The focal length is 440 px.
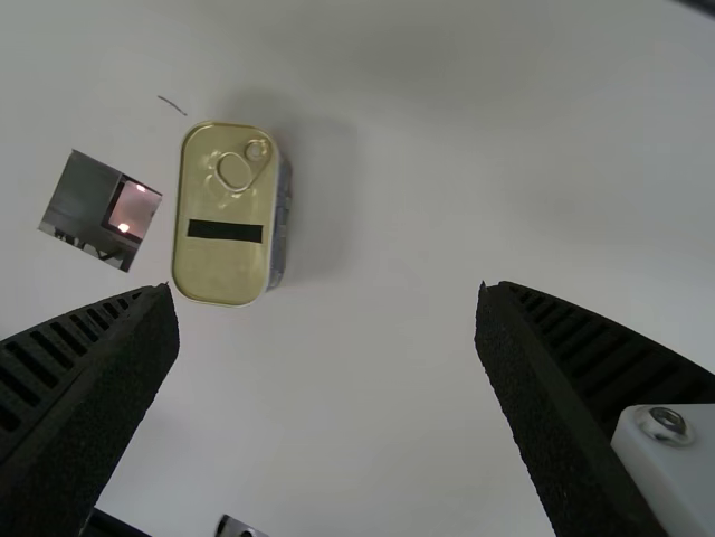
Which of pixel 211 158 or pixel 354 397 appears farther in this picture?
pixel 354 397

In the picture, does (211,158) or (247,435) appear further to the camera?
(247,435)

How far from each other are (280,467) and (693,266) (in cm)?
30.1

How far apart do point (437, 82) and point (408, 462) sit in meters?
0.25

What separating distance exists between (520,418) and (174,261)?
0.21m

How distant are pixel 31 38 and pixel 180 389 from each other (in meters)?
0.26

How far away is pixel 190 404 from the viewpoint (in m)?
0.30

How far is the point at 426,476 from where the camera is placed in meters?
0.29

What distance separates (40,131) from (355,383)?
0.896 feet

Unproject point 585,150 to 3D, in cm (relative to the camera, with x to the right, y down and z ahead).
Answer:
(14.5, -7.5, 27.8)

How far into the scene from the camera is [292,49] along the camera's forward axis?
0.28 m

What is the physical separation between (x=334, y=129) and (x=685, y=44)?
8.91 inches

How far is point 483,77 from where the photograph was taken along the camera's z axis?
0.28m

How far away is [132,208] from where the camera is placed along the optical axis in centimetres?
29.5

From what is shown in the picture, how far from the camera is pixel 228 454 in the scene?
0.978 feet

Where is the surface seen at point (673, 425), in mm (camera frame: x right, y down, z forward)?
(44, 22, 61)

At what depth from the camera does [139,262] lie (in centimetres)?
29.6

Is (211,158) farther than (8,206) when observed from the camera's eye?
No

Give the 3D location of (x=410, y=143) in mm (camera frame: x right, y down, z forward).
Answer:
(34, -80, 283)

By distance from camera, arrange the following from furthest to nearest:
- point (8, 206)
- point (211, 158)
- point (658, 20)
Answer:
point (8, 206) > point (658, 20) > point (211, 158)

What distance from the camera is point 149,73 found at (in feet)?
0.95

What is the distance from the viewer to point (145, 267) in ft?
0.97

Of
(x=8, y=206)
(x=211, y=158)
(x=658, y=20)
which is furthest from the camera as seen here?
(x=8, y=206)
